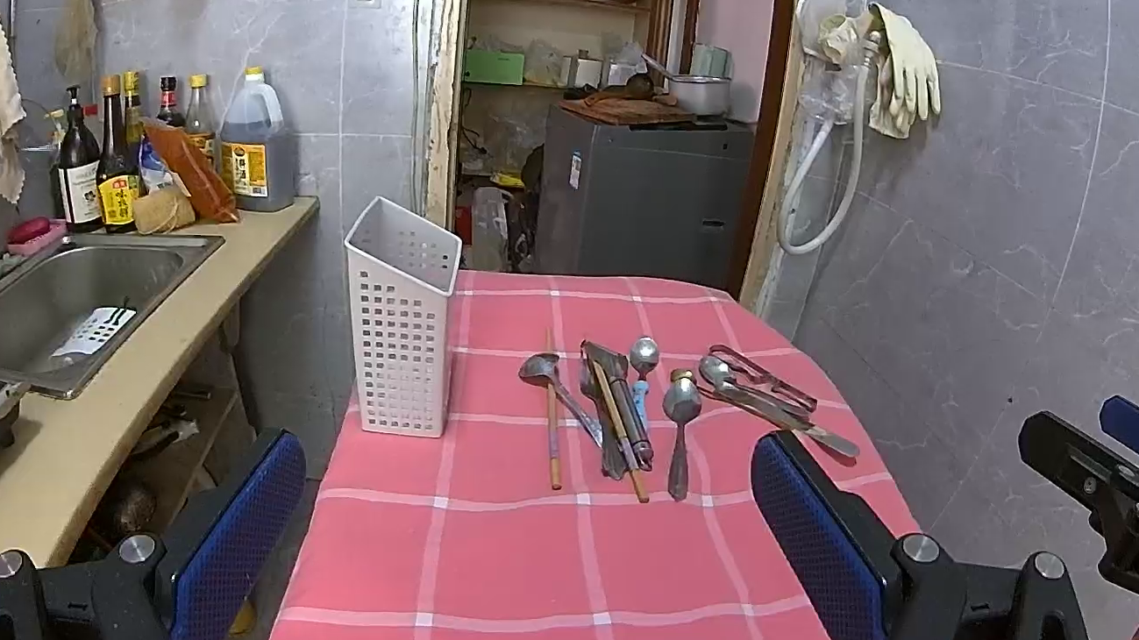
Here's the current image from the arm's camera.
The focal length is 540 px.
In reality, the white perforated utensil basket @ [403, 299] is 7.1 cm wide.
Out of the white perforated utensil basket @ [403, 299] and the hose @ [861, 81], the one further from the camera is the hose.
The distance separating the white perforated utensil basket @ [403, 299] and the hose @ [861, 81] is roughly 87.5 cm.
